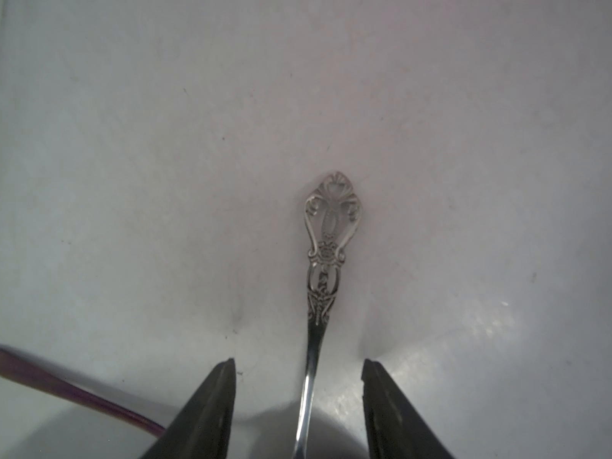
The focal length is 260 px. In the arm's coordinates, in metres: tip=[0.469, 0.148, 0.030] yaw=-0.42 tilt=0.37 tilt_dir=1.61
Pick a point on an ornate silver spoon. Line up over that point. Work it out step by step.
Ornate silver spoon: pixel (324, 238)
Where the gripper would land: (304, 354)
Error right in the image ~ 0.007 m
Error up in the image ~ 0.047 m
Image right, in the arm's axes = (cos(yaw), sin(yaw)) = (cos(-0.42), sin(-0.42)) = (0.913, -0.408)
Image up, in the arm's axes = (-sin(yaw), cos(yaw)) = (0.408, 0.913)
Move = error right * image right + error up * image up = 0.007 * (0.913, -0.408) + 0.047 * (0.408, 0.913) = (0.026, 0.040) m
Target = tip + move = (0.469, 0.148) + (0.026, 0.040) = (0.495, 0.188) m
Length of the move = sqrt(0.026**2 + 0.040**2) = 0.048 m
Lined up already (within 0.02 m)? 0.048 >= 0.02, so no
